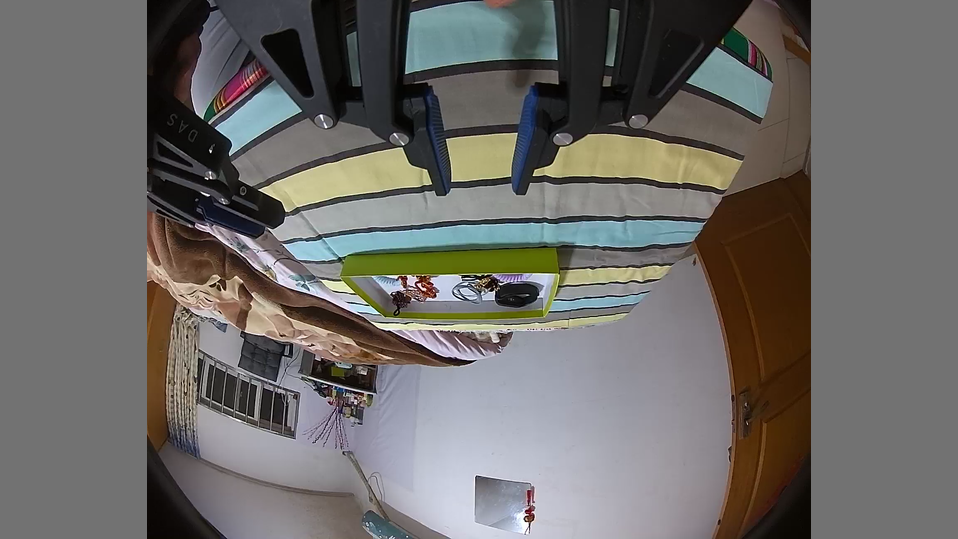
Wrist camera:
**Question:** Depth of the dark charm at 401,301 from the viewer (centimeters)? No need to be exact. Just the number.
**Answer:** 40

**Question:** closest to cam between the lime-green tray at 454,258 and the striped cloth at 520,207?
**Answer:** striped cloth

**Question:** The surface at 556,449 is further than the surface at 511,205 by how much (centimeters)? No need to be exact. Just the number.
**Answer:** 78

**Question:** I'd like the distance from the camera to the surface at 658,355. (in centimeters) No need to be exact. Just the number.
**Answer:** 95

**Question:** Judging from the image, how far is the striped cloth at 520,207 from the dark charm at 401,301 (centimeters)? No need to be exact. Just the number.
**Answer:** 26

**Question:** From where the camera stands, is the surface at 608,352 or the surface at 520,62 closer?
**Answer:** surface at 520,62

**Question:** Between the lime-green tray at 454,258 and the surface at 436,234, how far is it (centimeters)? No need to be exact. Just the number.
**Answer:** 4

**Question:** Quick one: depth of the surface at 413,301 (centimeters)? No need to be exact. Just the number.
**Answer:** 43

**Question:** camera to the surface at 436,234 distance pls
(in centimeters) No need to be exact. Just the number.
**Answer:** 28

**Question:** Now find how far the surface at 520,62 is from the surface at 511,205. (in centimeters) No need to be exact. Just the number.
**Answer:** 13

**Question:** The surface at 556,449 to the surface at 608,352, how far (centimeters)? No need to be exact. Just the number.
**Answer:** 59

